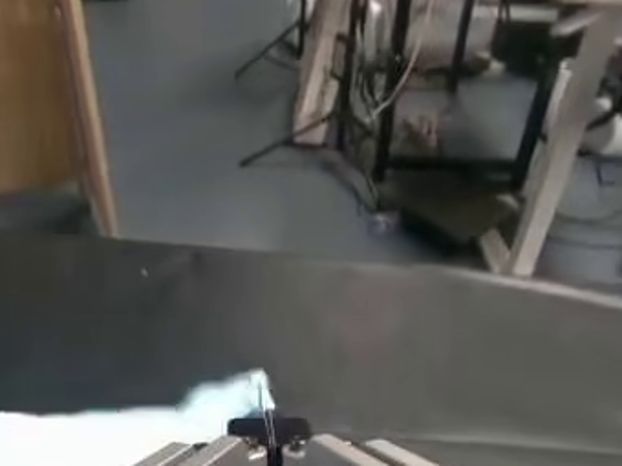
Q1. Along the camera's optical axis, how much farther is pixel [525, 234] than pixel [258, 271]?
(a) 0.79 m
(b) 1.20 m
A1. (b) 1.20 m

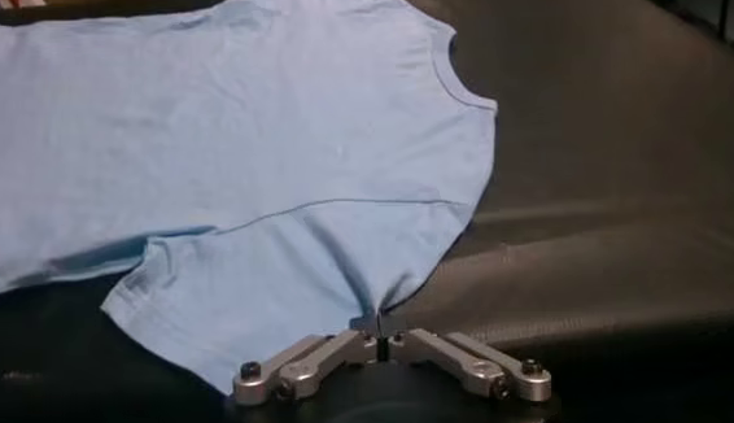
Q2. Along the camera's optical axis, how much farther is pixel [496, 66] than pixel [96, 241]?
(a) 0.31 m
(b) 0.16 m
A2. (b) 0.16 m

